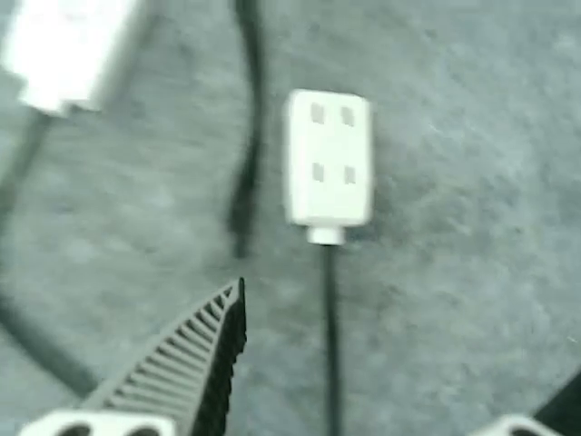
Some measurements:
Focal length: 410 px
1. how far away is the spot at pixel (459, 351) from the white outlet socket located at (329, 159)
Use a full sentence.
Measured in 3D, the distance from the white outlet socket located at (329, 159) to the spot at pixel (459, 351) is 91 mm.
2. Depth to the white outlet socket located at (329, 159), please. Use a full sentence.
In this image, the depth of the white outlet socket located at (329, 159) is roughly 124 mm.
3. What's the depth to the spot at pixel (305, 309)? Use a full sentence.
The spot at pixel (305, 309) is at a depth of 140 mm.
